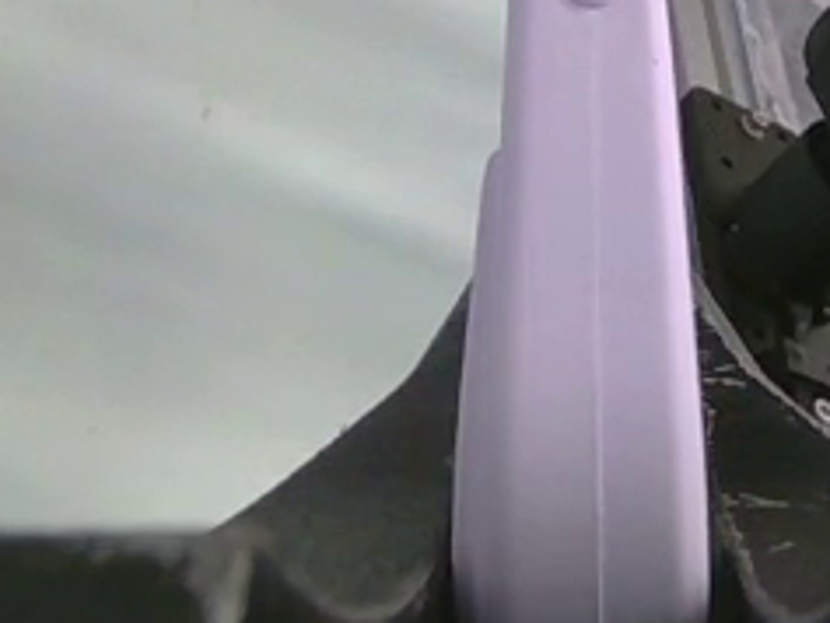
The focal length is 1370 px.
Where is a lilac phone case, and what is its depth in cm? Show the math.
Position in the image: (572, 278)
Endpoints: (478, 262), (688, 262)
Size in pixels = 688 - 478 = 210 px
Physical size: about 1.3 cm
Distance = focal length * physical size / size in pixels = 1370 * 1.3 / 210 = 8.5 cm
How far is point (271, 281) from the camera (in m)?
0.43
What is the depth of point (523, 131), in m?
0.09
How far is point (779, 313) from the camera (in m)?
0.56
